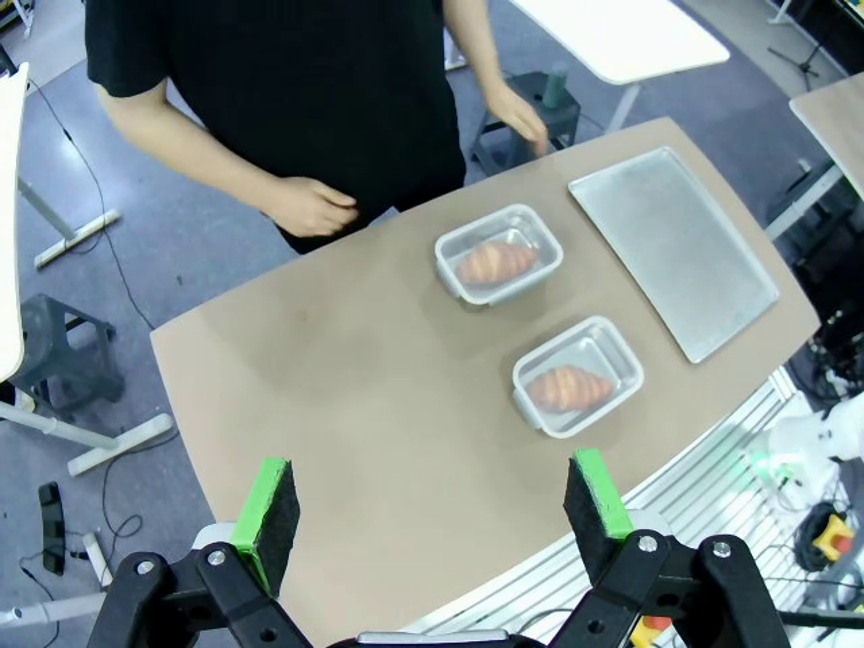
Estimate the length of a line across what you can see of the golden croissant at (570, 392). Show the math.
True size ≈ 7.0 cm
Endpoints: (566, 365), (573, 411)
Size in pixels = √((573 − 566)² + (411 − 365)²) = 47 px
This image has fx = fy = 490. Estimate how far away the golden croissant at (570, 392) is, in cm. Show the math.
Depth = focal length × true size / size in pixels = 490 × 7.0 / 47 = 73.0 cm
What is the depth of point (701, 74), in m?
2.40
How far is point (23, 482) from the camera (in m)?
1.42
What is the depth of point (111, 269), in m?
1.76
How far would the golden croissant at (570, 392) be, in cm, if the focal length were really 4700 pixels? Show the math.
Depth = focal length × true size / size in pixels = 4700 × 7.0 / 47 = 700.0 cm
